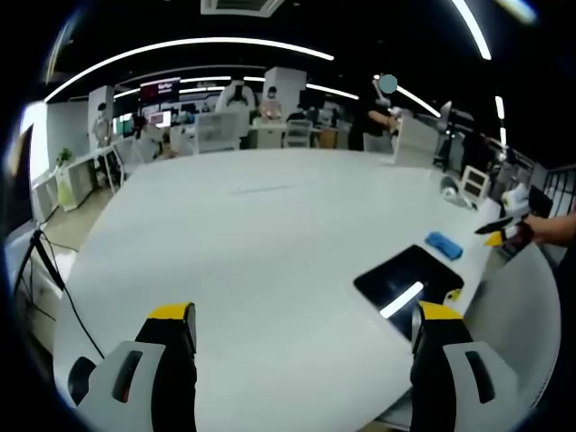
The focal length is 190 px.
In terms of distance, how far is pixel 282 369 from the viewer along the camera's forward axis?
0.163 metres

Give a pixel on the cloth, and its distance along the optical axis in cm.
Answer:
(444, 243), 36.0 cm

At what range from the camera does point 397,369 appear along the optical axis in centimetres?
14.9

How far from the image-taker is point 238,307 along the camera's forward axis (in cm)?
23.6

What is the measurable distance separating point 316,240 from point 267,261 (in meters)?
0.114

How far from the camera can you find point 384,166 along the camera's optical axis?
1.090m

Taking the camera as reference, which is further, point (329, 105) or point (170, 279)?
point (329, 105)

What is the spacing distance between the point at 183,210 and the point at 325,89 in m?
5.258

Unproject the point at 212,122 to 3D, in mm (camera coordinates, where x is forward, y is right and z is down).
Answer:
(1678, -766, -932)

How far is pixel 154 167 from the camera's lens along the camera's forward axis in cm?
80.9

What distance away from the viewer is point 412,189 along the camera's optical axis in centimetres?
75.9

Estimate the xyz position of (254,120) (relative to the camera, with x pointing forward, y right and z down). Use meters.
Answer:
(3.201, -0.631, -1.751)

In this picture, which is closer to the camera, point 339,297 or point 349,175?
point 339,297

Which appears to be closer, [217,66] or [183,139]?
[183,139]

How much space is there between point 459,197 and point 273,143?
2833 millimetres

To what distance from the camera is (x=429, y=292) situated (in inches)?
9.85

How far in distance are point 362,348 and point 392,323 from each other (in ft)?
0.198

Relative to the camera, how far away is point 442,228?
461 mm

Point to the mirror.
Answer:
[406,277]
